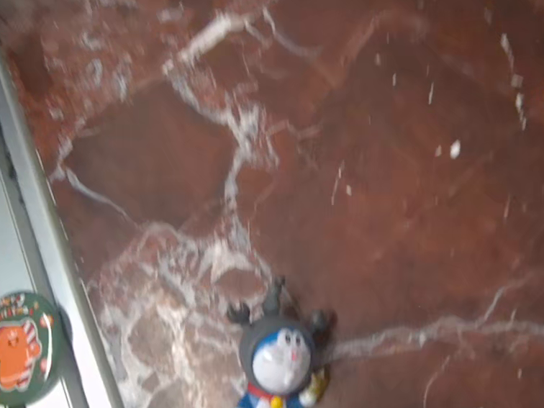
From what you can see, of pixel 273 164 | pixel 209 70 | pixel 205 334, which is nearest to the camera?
pixel 205 334

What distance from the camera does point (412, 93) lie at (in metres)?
0.23

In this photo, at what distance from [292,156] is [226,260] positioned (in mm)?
55

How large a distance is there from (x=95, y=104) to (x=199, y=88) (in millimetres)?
62

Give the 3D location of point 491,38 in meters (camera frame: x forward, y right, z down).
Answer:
(0.227, 0.101, -0.071)

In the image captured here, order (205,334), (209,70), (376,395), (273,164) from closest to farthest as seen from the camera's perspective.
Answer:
1. (376,395)
2. (205,334)
3. (273,164)
4. (209,70)

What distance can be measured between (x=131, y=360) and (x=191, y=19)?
0.17m

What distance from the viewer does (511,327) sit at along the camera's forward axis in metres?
0.18

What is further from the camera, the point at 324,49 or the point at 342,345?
the point at 324,49

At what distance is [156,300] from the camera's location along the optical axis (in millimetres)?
225

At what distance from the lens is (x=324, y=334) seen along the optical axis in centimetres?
20.0

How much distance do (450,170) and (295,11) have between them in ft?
0.38

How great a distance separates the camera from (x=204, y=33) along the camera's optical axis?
0.27 metres

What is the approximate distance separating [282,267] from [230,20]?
5.31 inches

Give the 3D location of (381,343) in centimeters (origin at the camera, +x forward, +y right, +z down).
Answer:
(19.2, 4.4, 5.3)

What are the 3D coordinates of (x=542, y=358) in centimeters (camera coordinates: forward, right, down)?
(17.6, 10.1, 5.4)

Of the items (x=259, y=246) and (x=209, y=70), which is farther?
(x=209, y=70)

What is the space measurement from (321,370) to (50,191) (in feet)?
0.56

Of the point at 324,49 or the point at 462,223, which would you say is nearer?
the point at 462,223

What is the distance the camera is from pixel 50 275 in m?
0.24

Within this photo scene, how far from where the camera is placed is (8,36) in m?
0.31

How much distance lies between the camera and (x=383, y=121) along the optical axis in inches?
8.93

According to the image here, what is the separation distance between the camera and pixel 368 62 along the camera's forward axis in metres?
0.24
